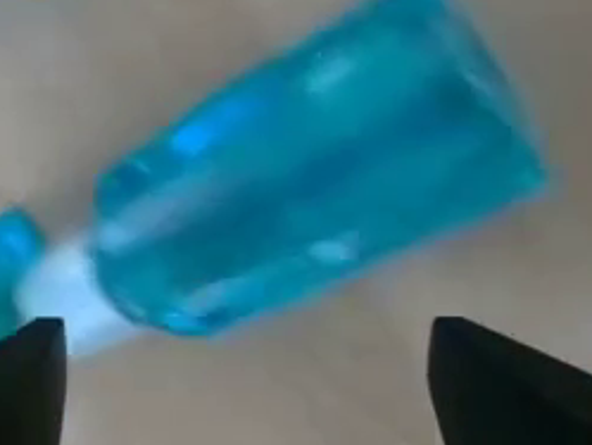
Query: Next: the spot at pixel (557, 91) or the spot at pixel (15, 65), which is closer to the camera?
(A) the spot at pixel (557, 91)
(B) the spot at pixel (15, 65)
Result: A
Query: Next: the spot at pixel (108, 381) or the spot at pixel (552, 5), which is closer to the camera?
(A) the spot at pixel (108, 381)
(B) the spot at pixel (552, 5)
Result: B
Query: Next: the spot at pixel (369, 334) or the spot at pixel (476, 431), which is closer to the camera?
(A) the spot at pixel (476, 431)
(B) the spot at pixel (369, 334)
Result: A
